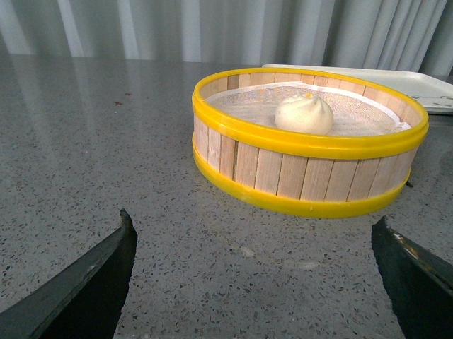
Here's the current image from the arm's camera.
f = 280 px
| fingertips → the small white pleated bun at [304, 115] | 18.6 centimetres. |
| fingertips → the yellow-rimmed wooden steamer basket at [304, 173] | 10.9 centimetres. |
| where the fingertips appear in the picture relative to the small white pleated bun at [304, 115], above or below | Below. |
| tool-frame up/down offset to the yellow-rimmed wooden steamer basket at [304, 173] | 3.0 centimetres down. |
